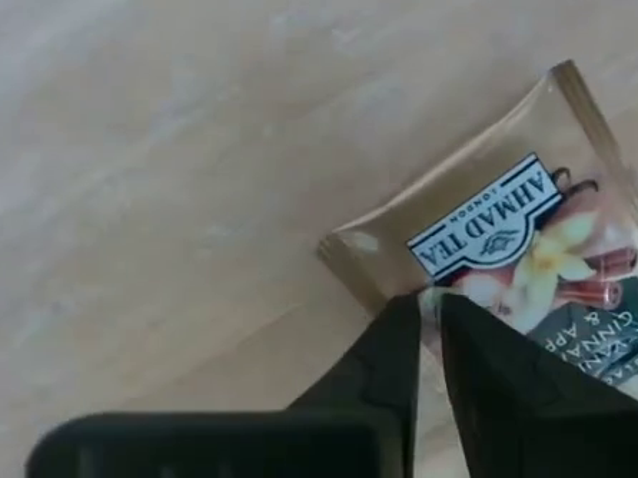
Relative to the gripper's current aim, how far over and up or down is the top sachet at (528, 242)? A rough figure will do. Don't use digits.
right one inch / up zero inches
